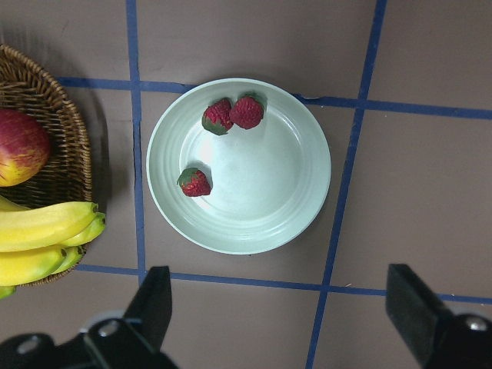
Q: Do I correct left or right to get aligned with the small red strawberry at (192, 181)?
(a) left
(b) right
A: (a) left
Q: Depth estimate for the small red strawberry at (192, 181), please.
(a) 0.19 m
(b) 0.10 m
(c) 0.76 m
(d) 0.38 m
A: (d) 0.38 m
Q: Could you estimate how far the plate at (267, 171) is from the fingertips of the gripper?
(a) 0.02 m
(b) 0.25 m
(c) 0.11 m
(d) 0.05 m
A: (b) 0.25 m
